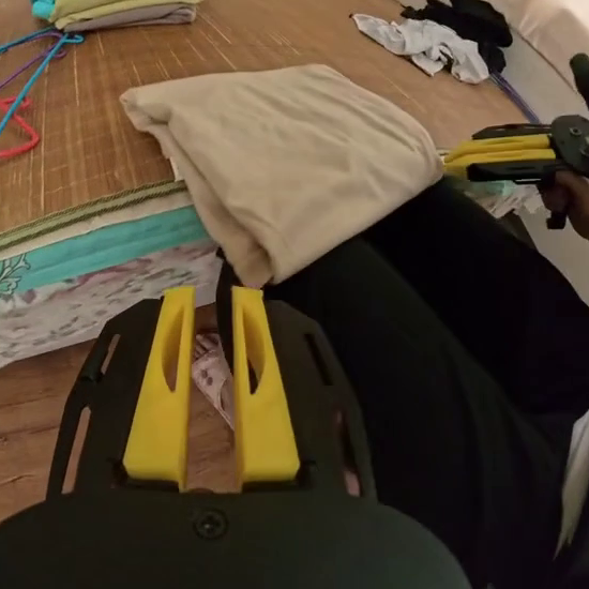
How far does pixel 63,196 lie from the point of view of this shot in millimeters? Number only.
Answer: 206
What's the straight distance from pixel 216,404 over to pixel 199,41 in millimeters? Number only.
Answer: 766
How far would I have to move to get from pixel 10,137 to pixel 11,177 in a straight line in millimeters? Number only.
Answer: 70
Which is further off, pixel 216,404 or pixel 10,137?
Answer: pixel 216,404
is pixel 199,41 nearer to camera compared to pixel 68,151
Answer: Nope.
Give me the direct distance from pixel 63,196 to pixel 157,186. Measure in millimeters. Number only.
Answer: 90
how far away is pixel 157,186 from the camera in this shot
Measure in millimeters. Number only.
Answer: 235
